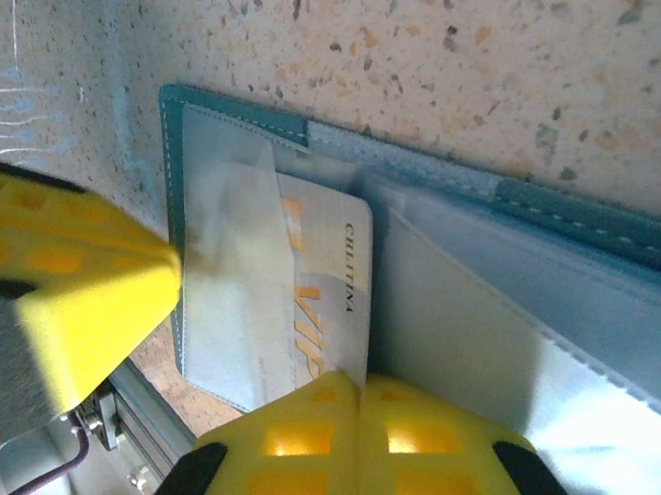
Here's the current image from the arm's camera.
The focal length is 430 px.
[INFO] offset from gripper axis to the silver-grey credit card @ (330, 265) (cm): left: 0.6, up: 2.7
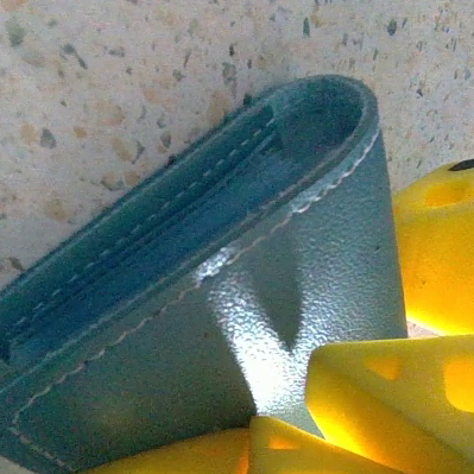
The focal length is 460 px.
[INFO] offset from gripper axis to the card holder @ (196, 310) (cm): left: 0.6, up: 3.8
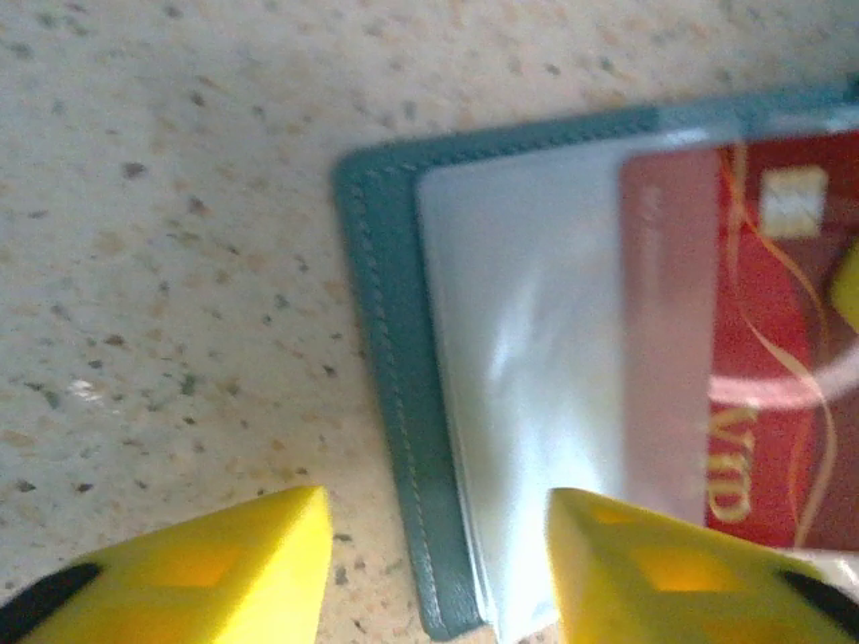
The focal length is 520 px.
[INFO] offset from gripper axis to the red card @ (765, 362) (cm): right: 7.3, up: 1.2
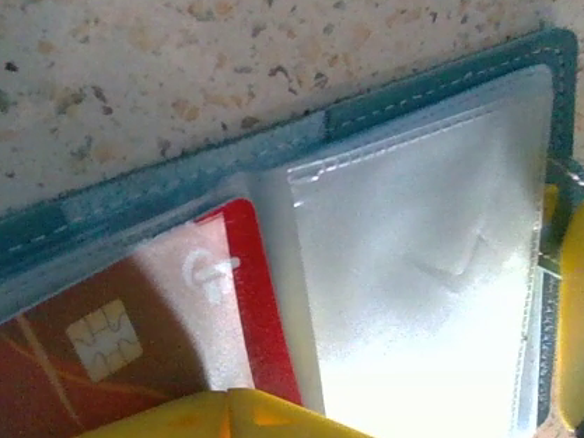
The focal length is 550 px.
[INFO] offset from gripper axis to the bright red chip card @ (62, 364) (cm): left: 2.3, up: 1.9
